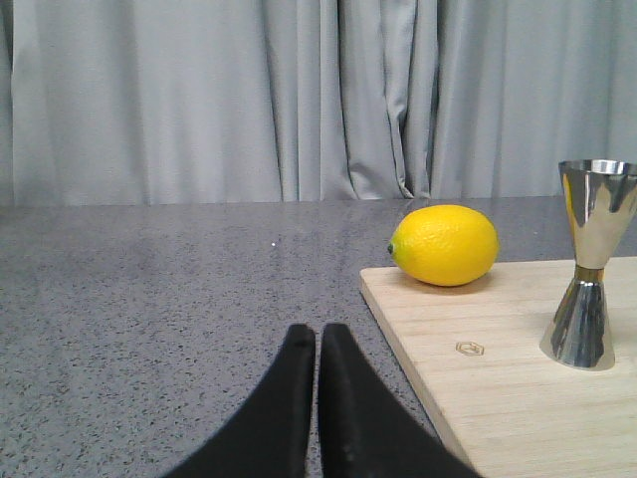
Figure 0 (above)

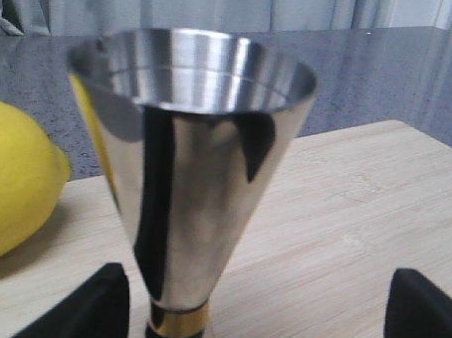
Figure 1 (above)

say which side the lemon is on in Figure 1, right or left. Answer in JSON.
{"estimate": "left"}
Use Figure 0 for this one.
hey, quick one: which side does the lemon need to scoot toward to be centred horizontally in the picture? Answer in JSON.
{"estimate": "left"}
